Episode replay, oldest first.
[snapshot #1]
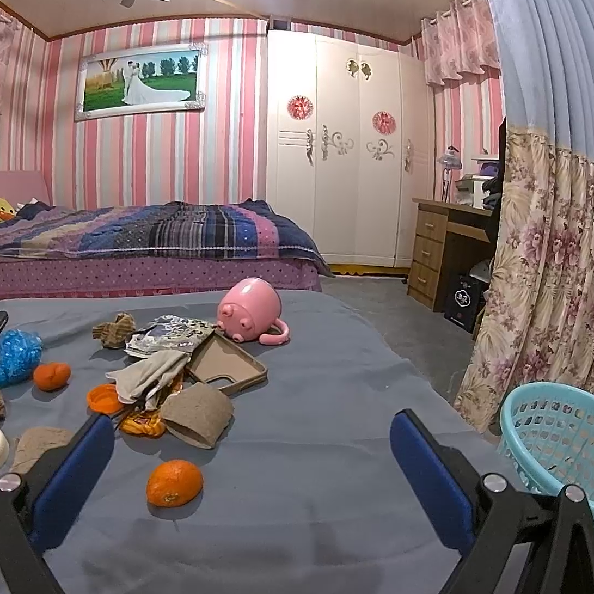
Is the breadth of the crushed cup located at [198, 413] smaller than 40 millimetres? no
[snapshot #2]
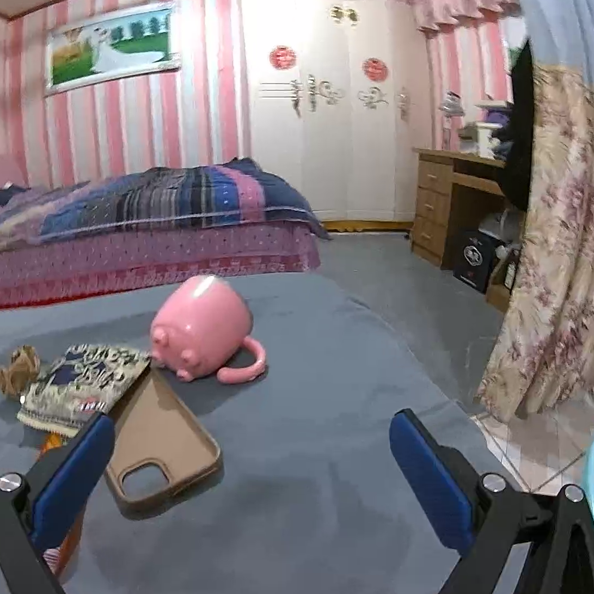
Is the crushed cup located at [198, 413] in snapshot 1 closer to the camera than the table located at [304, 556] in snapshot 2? no
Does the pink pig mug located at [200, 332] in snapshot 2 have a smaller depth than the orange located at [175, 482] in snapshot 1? no
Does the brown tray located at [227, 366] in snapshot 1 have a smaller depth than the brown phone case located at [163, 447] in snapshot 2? no
